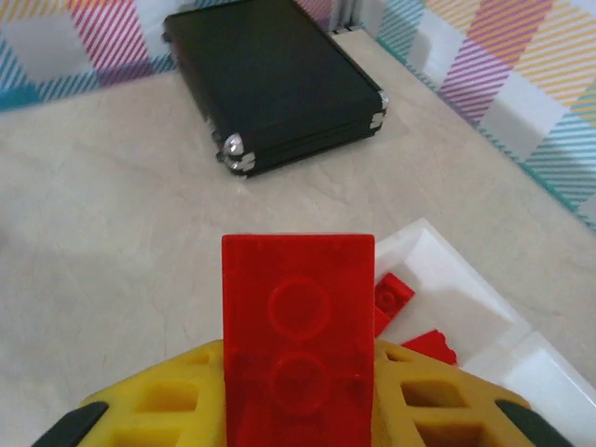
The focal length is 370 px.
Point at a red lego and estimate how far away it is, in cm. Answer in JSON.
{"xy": [299, 332], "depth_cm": 7.0}
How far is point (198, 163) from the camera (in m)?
0.451
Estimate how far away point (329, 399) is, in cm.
7.0
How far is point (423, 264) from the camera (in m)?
0.341
